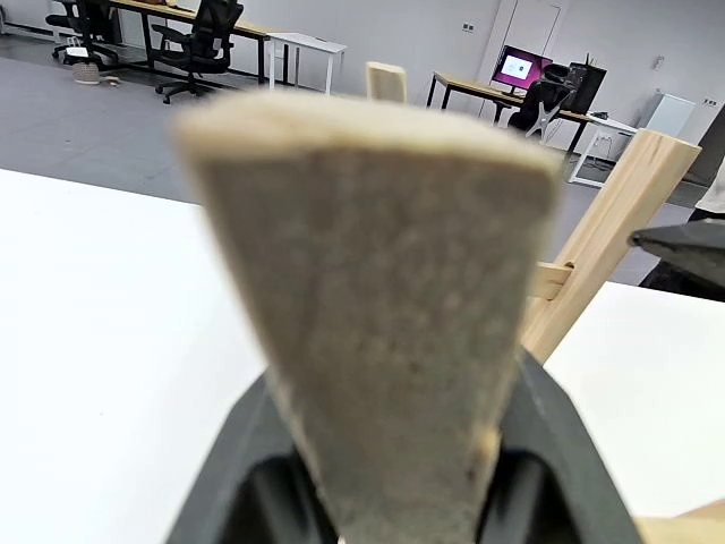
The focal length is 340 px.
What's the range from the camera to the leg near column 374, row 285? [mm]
approx. 44 millimeters

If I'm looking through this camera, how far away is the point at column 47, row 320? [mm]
approx. 297 millimeters

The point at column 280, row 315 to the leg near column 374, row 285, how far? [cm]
approx. 1.3 centimeters

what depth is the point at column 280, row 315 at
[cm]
approx. 4.6 centimeters

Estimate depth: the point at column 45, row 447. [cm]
approx. 22.0 centimeters

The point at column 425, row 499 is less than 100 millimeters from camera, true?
yes

